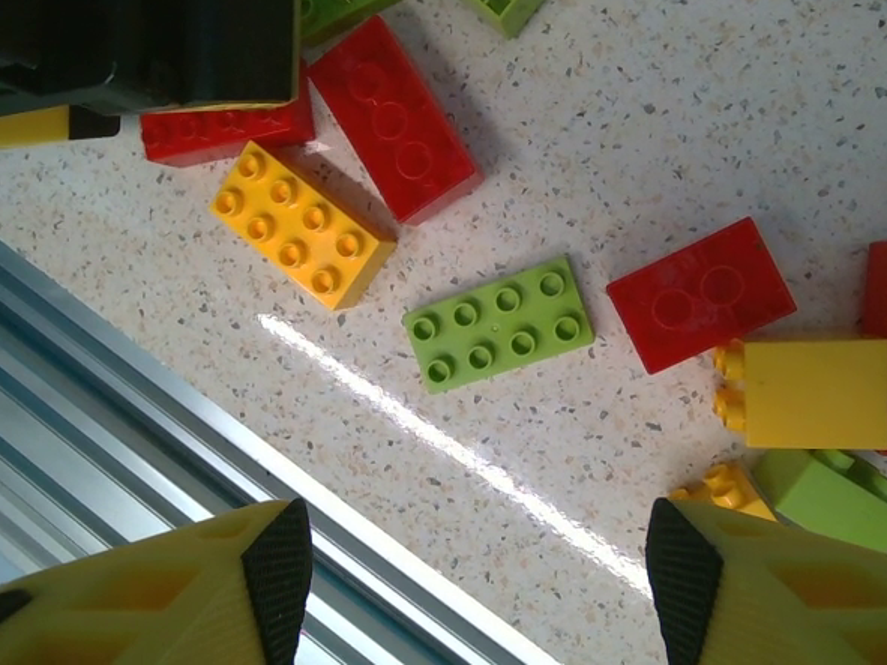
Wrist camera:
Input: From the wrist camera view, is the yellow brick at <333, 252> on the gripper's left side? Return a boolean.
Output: true
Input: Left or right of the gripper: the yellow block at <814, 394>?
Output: right
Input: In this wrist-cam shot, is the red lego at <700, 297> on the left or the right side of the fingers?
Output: right
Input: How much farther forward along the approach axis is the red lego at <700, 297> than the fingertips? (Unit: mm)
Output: 96mm
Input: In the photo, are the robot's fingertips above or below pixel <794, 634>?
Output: above
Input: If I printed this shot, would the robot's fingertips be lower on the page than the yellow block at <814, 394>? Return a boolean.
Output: true
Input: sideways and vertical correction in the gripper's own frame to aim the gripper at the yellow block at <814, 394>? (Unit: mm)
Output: 97mm right and 23mm down
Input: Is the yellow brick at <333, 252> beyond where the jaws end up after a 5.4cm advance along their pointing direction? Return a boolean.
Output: true
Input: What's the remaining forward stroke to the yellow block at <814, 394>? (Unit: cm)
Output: 7.2cm
